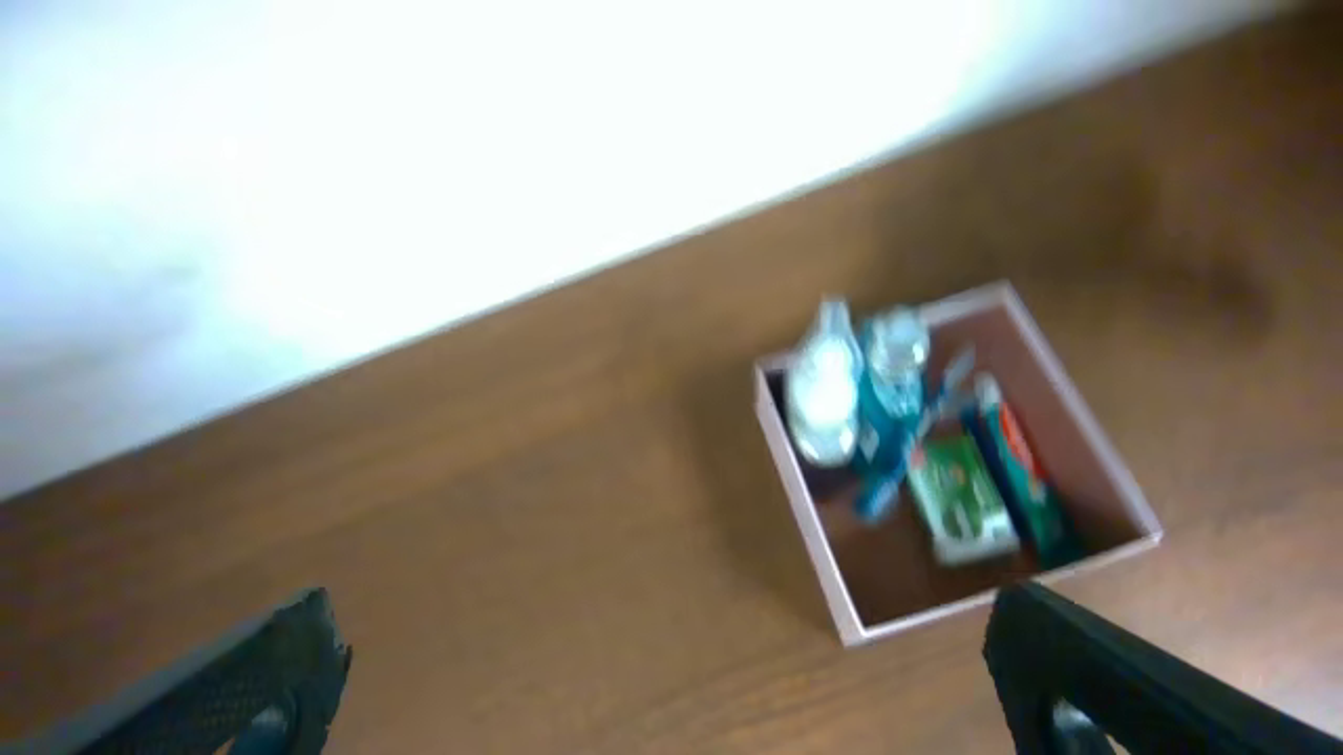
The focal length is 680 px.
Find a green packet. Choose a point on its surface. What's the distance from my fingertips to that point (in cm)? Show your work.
Where the fingertips would meet: pixel (666, 620), depth ~ 9.5 cm
Green packet: pixel (962, 510), depth ~ 49.5 cm
Forward = object depth - fingertip depth = 49.5 - 9.5 = 40.0 cm
Right of the fingertips ~ 21.1 cm
Down from the fingertips ~ 6.2 cm
Total distance = sqrt(forward**2 + right**2 + down**2) = sqrt(40.0**2 + 21.1**2 + 6.2**2) = 45.6 cm
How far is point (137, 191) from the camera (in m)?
0.434
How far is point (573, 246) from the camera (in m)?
0.630
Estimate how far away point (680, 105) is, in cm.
53.6
